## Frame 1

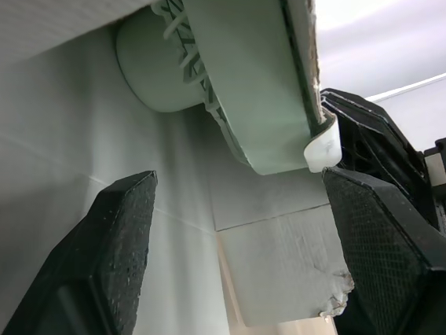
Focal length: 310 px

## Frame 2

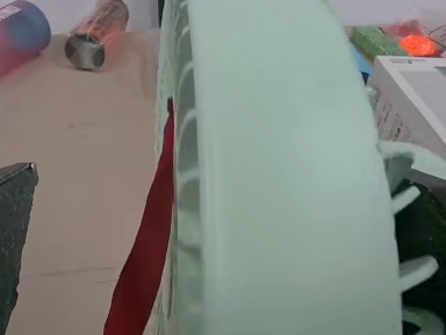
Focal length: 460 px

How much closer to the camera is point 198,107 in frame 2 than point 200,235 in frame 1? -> 10.7 cm.
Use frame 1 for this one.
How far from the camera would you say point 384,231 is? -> 6.6 cm.
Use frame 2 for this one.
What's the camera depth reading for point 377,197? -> 6.2 cm.
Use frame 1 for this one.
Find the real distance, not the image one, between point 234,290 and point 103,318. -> 13.9 cm.
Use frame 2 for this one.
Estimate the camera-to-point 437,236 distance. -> 7.4 cm.
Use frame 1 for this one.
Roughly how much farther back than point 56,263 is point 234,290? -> 12.7 cm.
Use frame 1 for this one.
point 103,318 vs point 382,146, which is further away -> Point 382,146.
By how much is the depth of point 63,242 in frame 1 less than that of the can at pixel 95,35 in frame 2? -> 41.8 cm.
